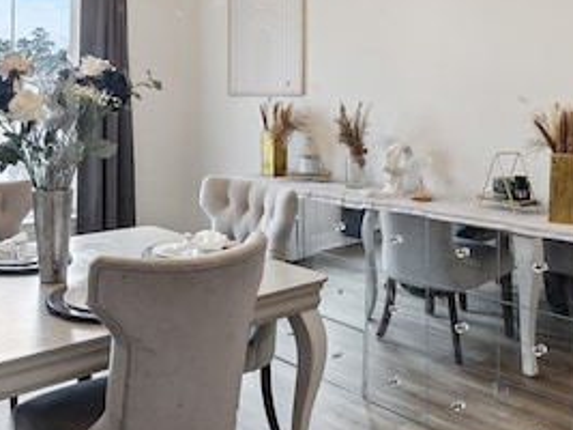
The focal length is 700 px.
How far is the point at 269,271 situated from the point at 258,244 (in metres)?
0.71

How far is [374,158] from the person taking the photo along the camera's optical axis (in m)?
3.76

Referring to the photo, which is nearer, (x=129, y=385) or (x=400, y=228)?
(x=129, y=385)

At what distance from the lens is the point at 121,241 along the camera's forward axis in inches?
113

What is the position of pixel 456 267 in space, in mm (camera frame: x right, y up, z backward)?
(679, -215, -3116)

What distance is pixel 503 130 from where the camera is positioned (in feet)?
10.8

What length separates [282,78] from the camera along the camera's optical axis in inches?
166

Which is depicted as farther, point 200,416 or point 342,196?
point 342,196

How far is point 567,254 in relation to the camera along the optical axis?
276 cm

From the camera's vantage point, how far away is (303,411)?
2529 mm

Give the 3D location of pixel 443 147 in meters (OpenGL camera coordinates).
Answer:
(0.71, 0.32, -3.49)

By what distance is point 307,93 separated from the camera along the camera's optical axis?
161 inches

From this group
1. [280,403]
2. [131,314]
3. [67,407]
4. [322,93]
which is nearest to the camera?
[131,314]

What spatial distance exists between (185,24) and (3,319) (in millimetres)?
3257

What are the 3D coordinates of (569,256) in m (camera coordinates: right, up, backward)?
(0.99, -0.14, -2.75)

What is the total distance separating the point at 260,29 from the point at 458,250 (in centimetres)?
195

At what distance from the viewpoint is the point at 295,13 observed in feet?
13.4

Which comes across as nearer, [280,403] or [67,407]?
[67,407]

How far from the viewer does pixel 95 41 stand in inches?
164

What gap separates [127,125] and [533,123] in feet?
7.67

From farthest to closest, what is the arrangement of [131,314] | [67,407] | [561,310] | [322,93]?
[322,93]
[561,310]
[67,407]
[131,314]

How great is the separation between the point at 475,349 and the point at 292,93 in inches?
70.5

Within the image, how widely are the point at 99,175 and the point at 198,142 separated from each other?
0.84m
